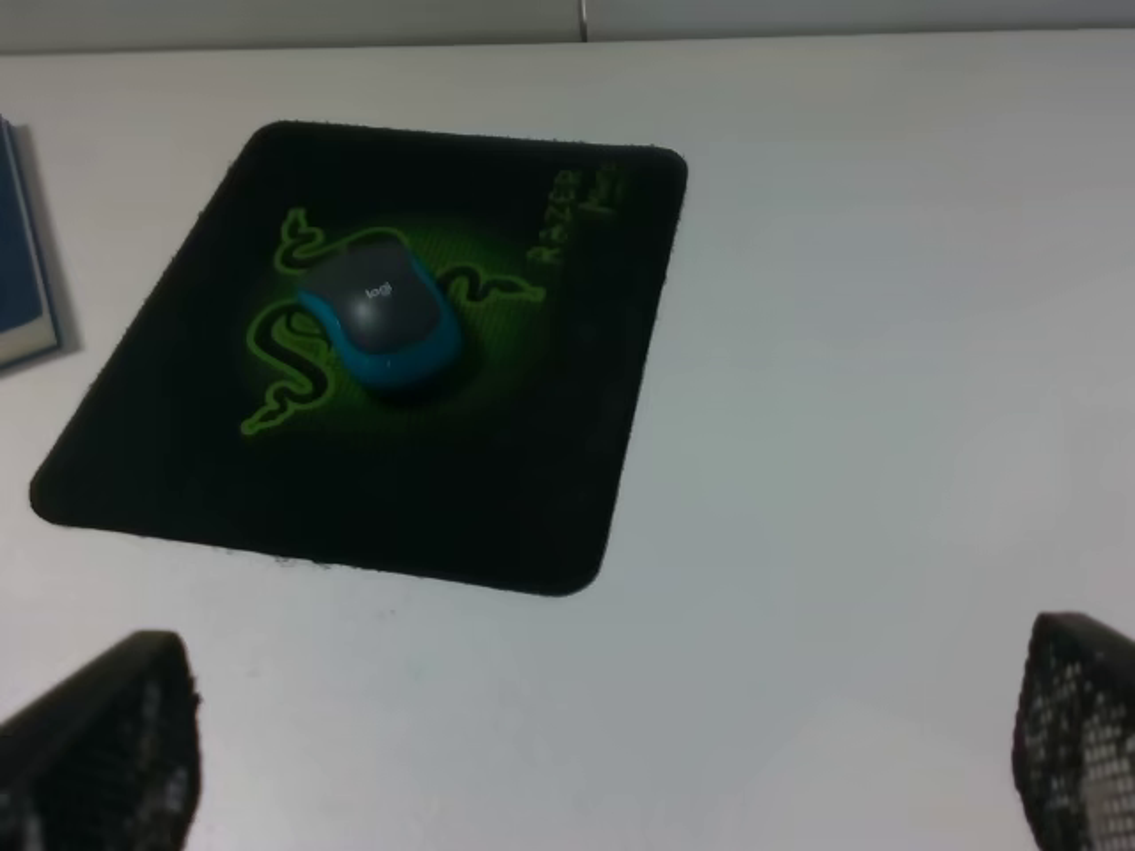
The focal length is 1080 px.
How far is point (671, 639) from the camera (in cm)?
40.1
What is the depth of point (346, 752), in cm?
38.3
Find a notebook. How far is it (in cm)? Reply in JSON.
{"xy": [29, 335], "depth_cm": 51.0}
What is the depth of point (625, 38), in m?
0.637
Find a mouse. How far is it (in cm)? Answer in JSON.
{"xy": [392, 327], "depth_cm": 46.4}
